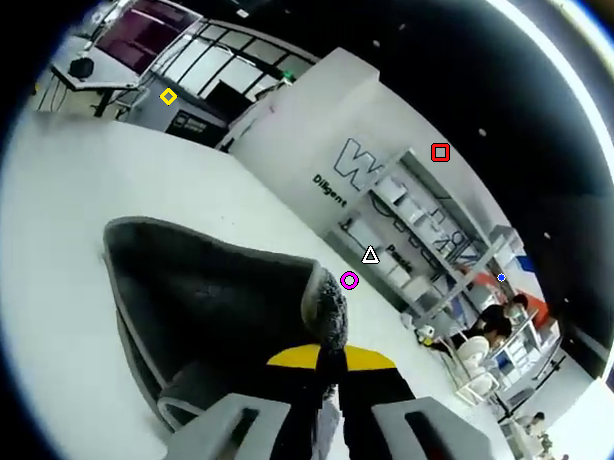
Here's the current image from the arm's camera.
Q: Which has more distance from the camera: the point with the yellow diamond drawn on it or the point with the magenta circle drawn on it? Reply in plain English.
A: When the point with the magenta circle drawn on it and the point with the yellow diamond drawn on it are compared by camera distance, the farther is the point with the yellow diamond drawn on it.
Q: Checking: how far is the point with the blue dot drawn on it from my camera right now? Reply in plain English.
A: The point with the blue dot drawn on it appears at a camera distance of 1.99 meters.
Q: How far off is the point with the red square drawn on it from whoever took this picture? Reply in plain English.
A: The distance between the lens and the point with the red square drawn on it is 2.39 meters.
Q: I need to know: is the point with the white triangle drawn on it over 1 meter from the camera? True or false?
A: True.
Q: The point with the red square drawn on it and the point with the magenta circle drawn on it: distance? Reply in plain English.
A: The distance from the point with the red square drawn on it to the point with the magenta circle drawn on it is 2.54 meters.
